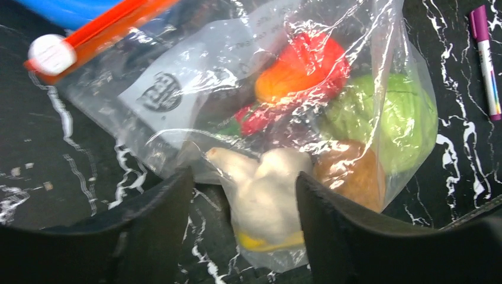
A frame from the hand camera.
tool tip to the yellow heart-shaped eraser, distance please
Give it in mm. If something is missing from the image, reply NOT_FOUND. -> NOT_FOUND
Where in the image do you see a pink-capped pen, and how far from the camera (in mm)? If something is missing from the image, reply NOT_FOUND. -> (x=487, y=65), 312 mm
